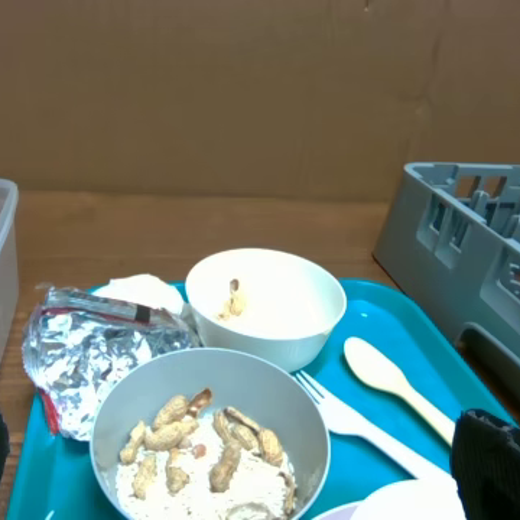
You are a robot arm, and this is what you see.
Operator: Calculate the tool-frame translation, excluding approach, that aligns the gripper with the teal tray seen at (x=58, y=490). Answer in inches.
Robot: Left 3.6 in; down 5.8 in
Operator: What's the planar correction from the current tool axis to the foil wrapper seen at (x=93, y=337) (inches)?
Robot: Left 3.3 in; down 3.8 in
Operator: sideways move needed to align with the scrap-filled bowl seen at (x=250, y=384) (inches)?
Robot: Right 0.5 in
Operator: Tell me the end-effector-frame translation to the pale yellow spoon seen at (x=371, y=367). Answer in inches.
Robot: Right 4.0 in; down 5.8 in; forward 7.9 in
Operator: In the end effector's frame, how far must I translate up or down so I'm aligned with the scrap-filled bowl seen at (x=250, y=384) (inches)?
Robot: Down 4.7 in
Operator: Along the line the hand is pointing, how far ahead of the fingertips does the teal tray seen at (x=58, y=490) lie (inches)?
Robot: About 3.9 in
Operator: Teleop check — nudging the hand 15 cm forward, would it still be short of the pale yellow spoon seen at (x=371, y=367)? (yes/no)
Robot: Yes
